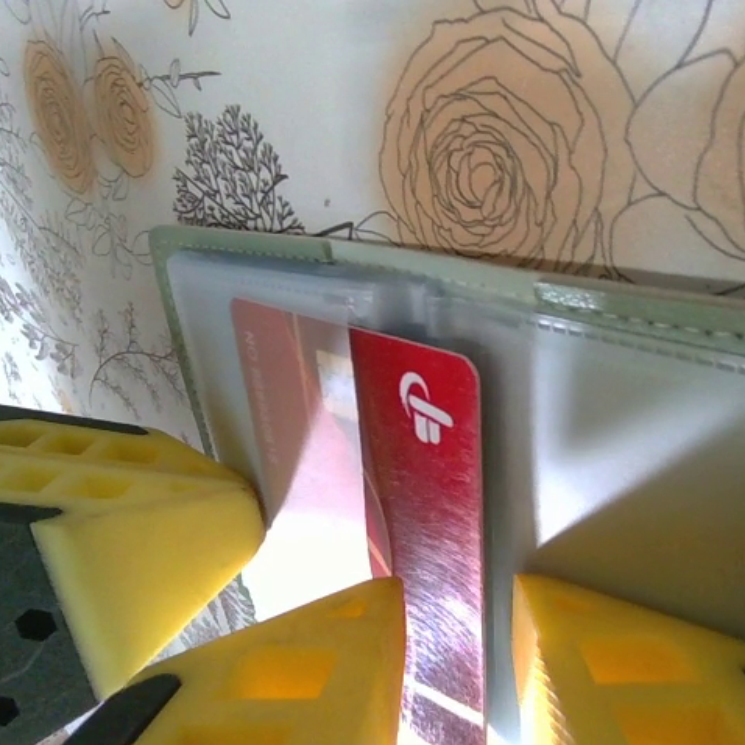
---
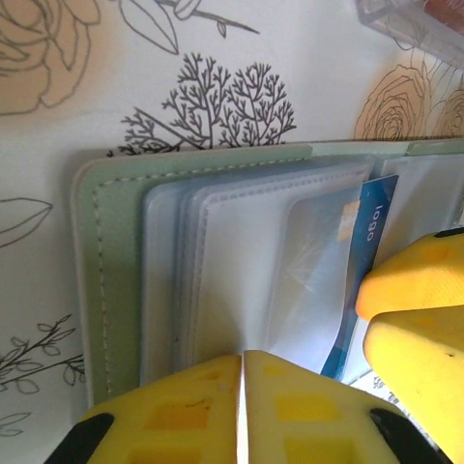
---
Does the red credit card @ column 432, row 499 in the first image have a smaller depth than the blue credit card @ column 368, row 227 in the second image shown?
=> Yes
